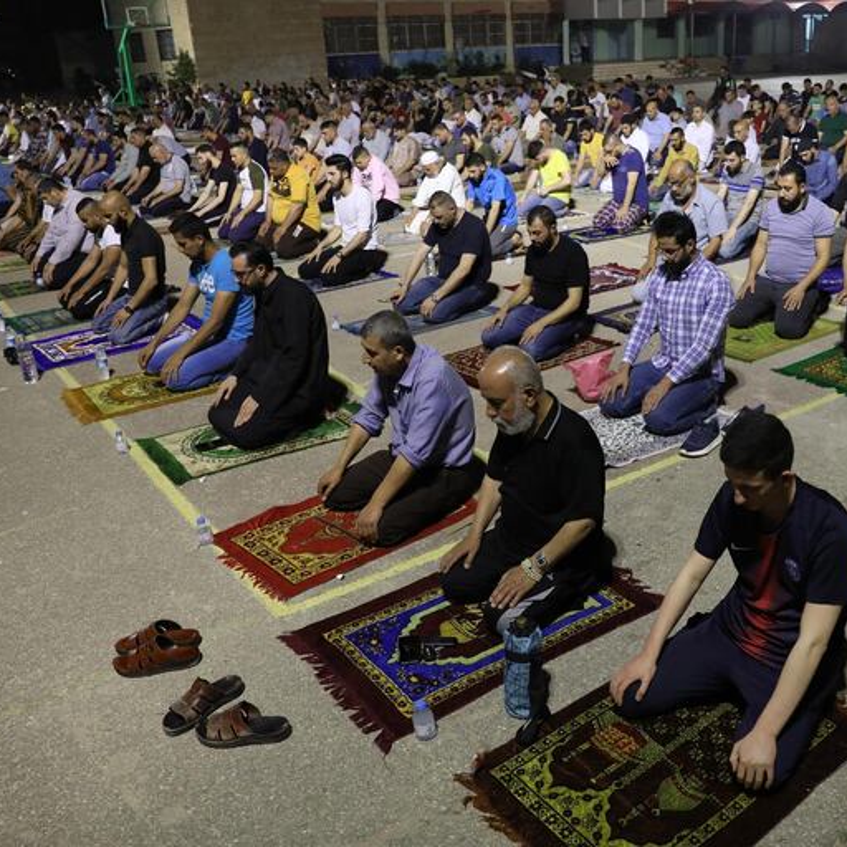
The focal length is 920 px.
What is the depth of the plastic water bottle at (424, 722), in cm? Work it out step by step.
Edges: (421, 699), (427, 741)
Actual span ≈ 20.0 cm
Apparent span = √((427 − 421)² + (741 − 699)²) = 42 px
Depth = focal length × actual span / apparent span = 920 × 20.0 / 42 = 438.1 cm
